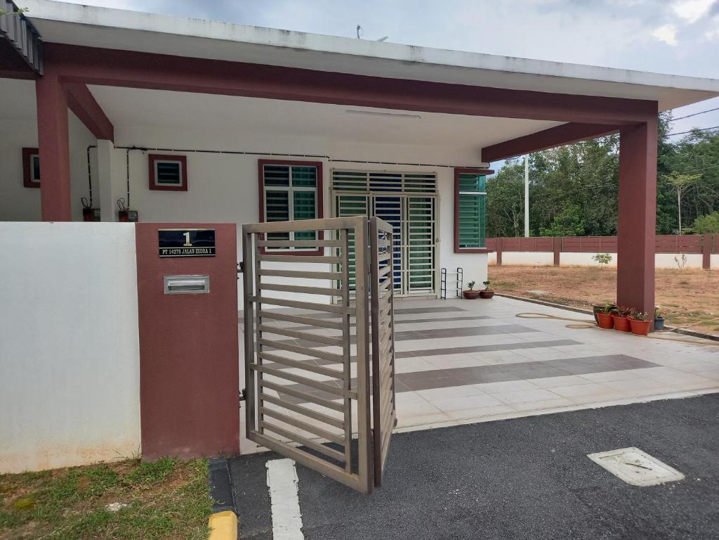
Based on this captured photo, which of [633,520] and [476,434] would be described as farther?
[476,434]

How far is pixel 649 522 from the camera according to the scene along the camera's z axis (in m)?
2.22

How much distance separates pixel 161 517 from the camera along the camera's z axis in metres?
2.19

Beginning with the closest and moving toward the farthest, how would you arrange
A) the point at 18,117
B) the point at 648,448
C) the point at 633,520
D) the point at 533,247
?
1. the point at 633,520
2. the point at 648,448
3. the point at 18,117
4. the point at 533,247

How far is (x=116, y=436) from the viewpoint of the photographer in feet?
8.98

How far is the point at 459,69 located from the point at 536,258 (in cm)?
2042

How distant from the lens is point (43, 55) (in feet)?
13.6

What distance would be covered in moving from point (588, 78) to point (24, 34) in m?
5.43

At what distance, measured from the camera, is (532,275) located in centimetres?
1825

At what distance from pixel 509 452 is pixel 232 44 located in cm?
399

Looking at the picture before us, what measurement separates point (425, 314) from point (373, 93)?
4.07 metres

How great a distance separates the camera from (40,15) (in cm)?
365

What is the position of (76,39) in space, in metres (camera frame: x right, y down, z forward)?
(-2.43, -1.98, 4.05)

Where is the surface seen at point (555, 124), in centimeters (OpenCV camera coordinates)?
(317, -236, 766)

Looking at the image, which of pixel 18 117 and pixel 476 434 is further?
pixel 18 117

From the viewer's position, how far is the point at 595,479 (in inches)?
103

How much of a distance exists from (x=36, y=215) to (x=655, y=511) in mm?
8197

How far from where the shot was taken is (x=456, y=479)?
260cm

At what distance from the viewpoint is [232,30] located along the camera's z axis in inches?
162

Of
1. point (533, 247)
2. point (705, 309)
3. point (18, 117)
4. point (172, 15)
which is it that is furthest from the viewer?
point (533, 247)

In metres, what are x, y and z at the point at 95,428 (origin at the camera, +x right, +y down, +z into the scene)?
(-1.52, 0.91, 2.71)

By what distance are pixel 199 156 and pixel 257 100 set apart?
7.23 feet

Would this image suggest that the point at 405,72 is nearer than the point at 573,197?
Yes
